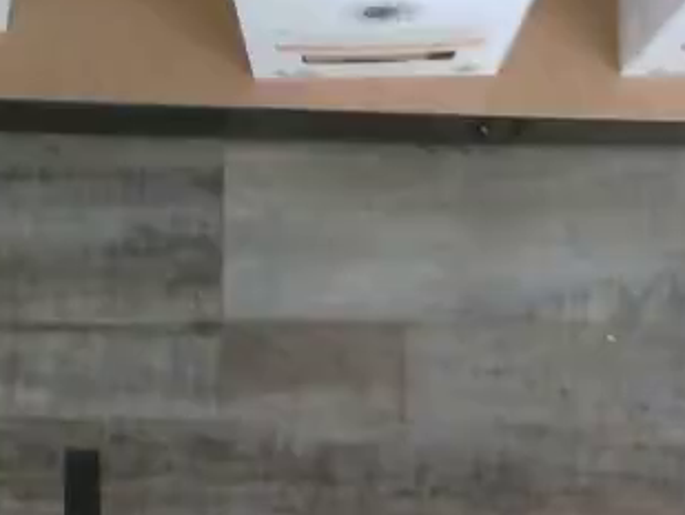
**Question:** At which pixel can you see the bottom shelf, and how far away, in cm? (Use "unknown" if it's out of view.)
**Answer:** (107, 58), 65.2 centimetres

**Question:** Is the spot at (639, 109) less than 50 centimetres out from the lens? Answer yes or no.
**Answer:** no

